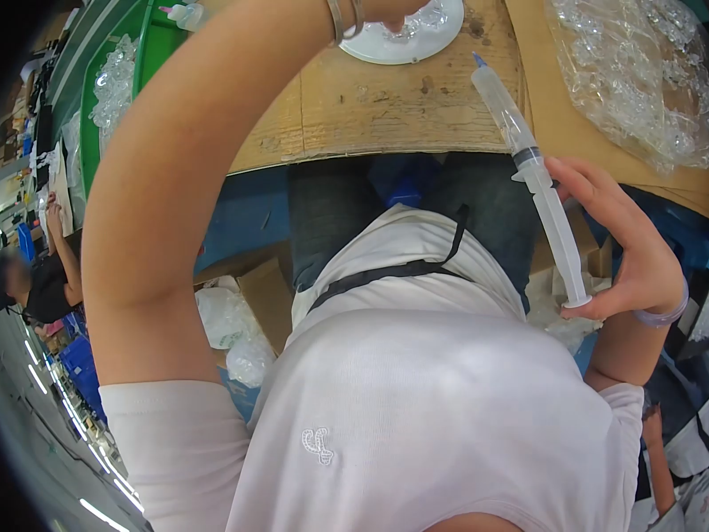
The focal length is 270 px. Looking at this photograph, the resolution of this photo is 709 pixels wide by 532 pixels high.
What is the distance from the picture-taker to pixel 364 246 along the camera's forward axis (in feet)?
1.094

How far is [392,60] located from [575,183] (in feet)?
0.637

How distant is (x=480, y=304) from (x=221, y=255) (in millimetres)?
1373

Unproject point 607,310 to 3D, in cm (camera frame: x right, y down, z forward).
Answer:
(16.3, 3.0, 11.9)

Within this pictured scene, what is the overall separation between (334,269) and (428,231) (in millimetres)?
124

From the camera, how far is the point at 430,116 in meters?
0.217

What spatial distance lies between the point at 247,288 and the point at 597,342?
2.993 ft

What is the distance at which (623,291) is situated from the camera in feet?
0.362

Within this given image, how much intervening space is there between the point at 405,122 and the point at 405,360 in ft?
0.672

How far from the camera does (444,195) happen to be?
398 mm

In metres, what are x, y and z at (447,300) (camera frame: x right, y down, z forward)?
(0.085, 0.032, 0.240)

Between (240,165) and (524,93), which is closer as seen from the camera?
(524,93)

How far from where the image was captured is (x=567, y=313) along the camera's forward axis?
0.138 meters

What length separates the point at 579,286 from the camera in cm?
13.2

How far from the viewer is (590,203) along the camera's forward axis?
0.113 m

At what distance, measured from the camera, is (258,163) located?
27.8 centimetres

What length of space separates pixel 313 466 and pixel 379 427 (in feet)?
0.140

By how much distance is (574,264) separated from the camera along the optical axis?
0.438 feet

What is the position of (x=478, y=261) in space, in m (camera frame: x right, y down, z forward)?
(0.152, -0.006, 0.311)
